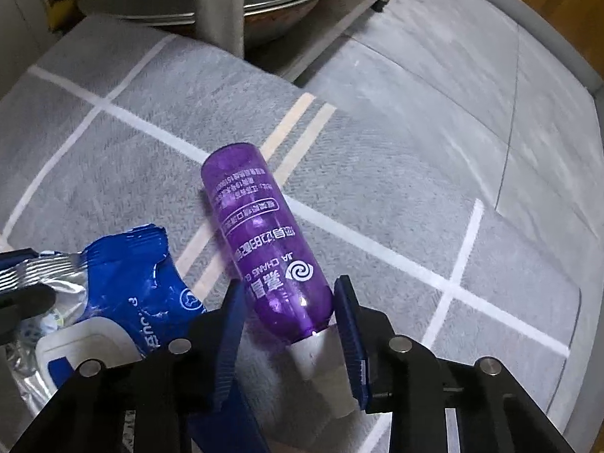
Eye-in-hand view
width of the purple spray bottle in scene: 1.2 inches
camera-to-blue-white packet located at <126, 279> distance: 4.1 inches
